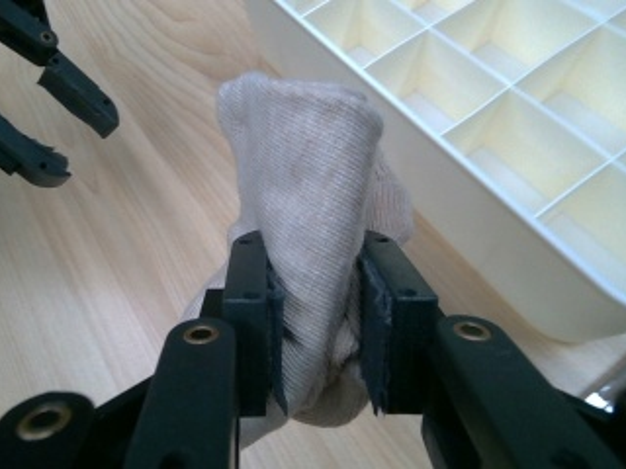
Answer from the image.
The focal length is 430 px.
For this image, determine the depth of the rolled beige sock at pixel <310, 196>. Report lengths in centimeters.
Around 8.2 centimeters.
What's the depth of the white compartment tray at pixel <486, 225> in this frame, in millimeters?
I'd estimate 187 millimeters.
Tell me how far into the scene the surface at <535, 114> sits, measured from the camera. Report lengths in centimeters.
It's about 21.7 centimeters away.
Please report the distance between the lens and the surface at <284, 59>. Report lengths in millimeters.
267 millimeters.
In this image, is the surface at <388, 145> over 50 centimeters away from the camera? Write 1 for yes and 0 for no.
0
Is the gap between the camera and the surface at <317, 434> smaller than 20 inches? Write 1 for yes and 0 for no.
1
